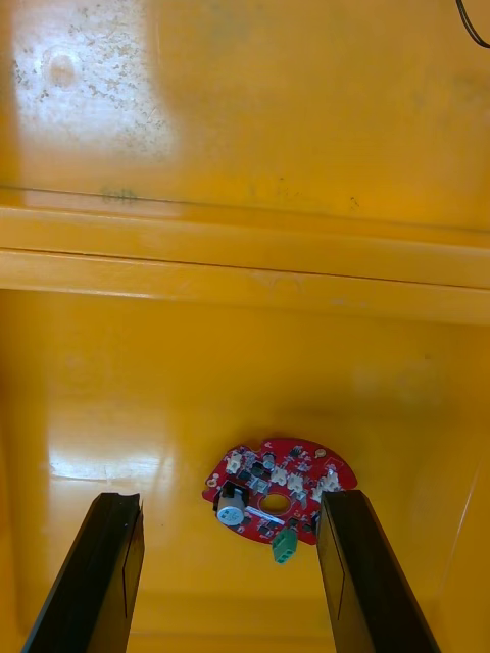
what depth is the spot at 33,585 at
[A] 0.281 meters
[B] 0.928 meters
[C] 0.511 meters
[A]
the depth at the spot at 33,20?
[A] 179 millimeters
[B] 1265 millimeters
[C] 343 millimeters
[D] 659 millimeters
[A]
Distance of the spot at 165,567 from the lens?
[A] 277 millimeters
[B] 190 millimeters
[A]
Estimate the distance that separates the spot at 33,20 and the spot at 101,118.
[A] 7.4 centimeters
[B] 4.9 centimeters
[B]
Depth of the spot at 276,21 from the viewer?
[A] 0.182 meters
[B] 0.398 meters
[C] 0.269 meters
[A]
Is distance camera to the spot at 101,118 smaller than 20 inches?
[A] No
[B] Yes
[B]
